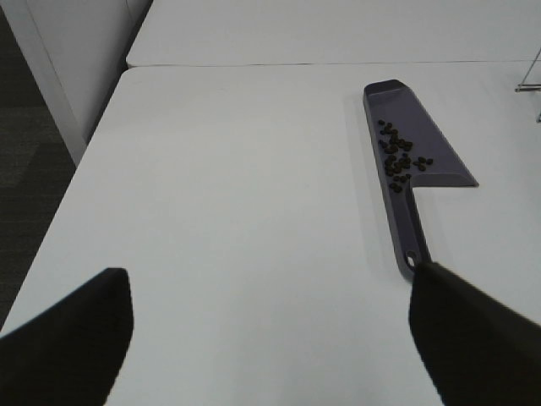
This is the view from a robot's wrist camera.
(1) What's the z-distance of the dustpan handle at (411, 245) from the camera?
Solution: Roughly 443 millimeters from the viewpoint.
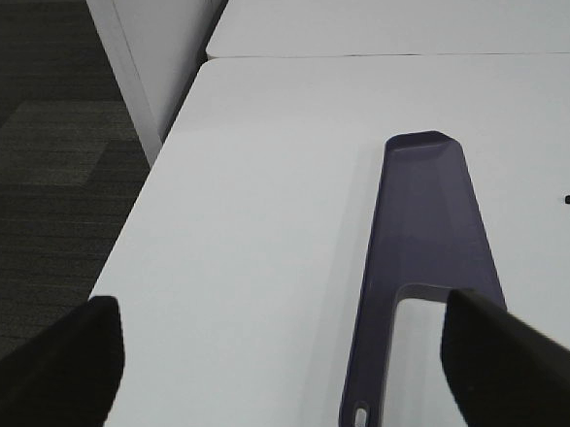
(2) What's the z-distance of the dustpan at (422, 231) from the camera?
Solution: Roughly 468 millimeters from the viewpoint.
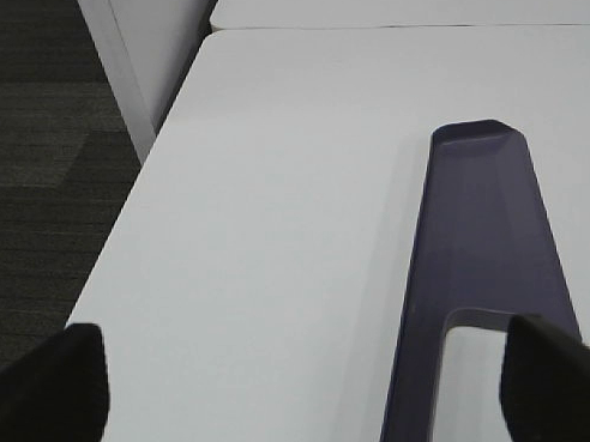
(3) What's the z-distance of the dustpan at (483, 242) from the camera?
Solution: Roughly 465 millimeters from the viewpoint.
